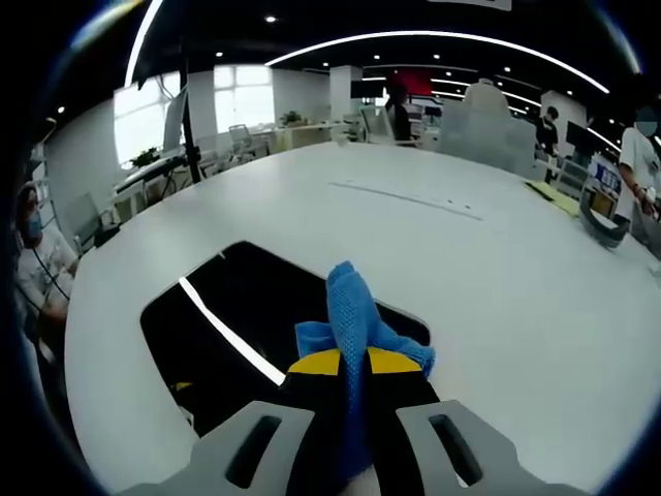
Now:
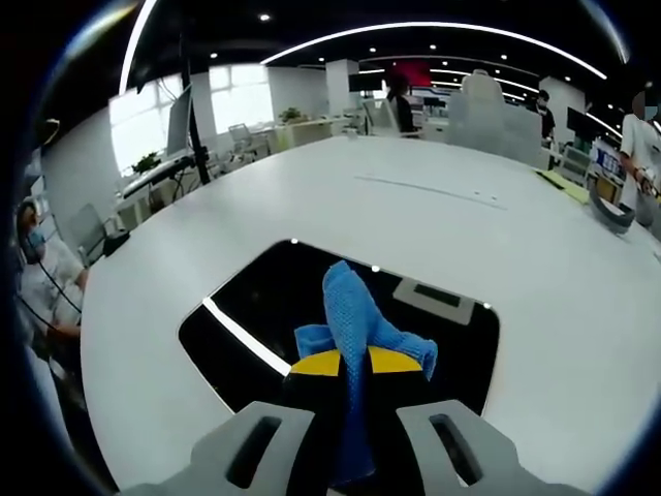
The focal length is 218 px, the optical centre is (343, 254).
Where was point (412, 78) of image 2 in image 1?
[411, 86]
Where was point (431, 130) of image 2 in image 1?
[429, 139]
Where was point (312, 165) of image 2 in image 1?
[292, 170]
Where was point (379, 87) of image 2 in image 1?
[380, 94]
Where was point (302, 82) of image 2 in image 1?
[304, 85]
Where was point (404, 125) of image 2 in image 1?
[400, 133]
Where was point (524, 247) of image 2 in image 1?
[489, 258]
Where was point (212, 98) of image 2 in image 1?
[215, 97]
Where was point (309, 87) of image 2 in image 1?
[311, 91]
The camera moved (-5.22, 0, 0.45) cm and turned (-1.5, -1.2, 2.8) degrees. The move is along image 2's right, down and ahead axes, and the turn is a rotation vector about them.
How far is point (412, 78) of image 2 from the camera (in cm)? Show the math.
Same point in image 1: (411, 86)
Lens distortion: too large to triangulate
Depth by eye ≈ 194.4 cm
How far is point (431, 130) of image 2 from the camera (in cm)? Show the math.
Same point in image 1: (429, 139)
Lens distortion: too large to triangulate
Depth by eye ≈ 205.5 cm
